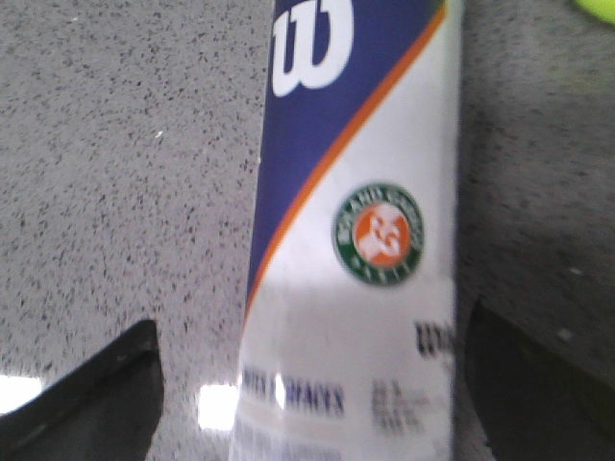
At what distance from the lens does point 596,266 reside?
0.185 metres

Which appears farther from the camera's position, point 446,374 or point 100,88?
point 100,88

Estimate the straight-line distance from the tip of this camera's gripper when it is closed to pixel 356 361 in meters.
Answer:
0.021

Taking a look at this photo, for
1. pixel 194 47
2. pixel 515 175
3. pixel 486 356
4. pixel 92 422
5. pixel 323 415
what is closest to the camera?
pixel 92 422

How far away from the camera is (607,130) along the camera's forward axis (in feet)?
0.628

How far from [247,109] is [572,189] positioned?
0.487 feet

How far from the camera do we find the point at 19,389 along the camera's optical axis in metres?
0.243

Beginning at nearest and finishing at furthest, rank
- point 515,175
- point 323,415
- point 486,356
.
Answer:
1. point 486,356
2. point 323,415
3. point 515,175

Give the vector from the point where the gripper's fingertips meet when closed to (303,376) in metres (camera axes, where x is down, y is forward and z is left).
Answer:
(0.013, 0.019, 0.003)

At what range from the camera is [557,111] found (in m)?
0.197

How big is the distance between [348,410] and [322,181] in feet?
0.215

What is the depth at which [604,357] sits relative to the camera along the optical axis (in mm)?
179

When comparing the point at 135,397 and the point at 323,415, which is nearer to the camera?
the point at 135,397

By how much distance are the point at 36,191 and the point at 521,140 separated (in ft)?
0.804

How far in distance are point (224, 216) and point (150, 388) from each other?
130 millimetres

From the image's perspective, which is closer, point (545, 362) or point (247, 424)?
point (545, 362)

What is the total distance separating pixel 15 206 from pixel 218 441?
0.168 meters

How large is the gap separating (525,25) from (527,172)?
6.6 cm

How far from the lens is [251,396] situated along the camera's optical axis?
0.476ft

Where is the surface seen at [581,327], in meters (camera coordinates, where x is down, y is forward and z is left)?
(0.041, 0.182, -0.106)

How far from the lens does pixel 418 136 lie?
0.144m

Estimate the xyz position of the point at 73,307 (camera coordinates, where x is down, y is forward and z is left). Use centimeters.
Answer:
(4.5, 24.2, 11.7)

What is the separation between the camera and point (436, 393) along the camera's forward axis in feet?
0.461

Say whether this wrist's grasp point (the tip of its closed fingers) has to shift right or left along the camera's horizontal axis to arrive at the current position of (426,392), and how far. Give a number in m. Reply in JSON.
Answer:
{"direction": "right", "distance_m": 0.032}

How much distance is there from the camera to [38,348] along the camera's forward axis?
0.800ft

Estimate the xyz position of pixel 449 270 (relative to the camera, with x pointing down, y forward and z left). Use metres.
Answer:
(0.016, 0.148, -0.045)

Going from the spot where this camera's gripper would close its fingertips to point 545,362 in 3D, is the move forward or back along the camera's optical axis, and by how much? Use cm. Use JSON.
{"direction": "back", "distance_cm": 3.0}
